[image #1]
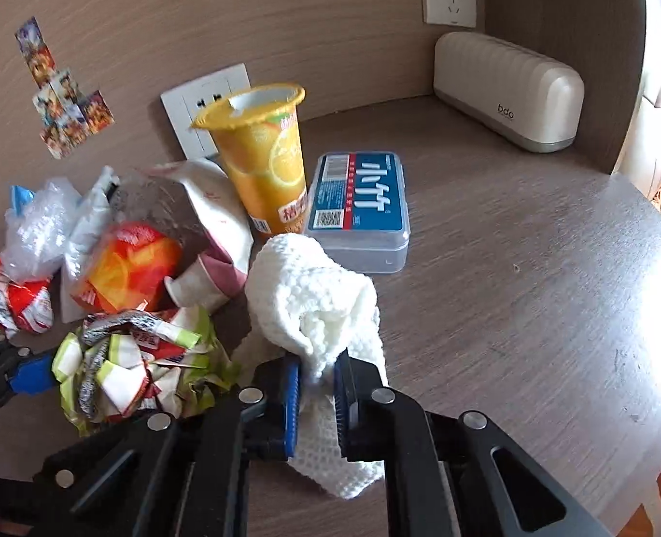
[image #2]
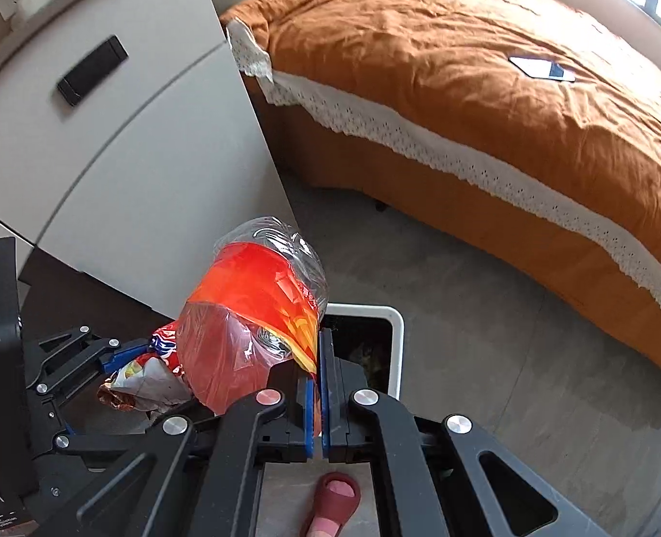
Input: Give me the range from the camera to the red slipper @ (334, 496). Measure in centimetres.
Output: ~53 cm
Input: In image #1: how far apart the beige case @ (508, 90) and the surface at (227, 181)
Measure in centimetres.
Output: ~27 cm
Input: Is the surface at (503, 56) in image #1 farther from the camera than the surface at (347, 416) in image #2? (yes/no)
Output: yes
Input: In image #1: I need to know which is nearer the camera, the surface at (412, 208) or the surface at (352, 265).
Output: the surface at (352, 265)
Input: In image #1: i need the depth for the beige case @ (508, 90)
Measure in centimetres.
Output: ~21 cm
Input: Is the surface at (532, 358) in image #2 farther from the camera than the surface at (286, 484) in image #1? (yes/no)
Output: yes
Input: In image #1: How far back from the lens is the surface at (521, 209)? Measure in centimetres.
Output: ~18 cm
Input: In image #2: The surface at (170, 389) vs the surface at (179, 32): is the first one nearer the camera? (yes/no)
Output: yes
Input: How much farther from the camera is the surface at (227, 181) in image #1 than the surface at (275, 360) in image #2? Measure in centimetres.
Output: 9 cm
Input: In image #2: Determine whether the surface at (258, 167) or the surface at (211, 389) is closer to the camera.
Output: the surface at (211, 389)
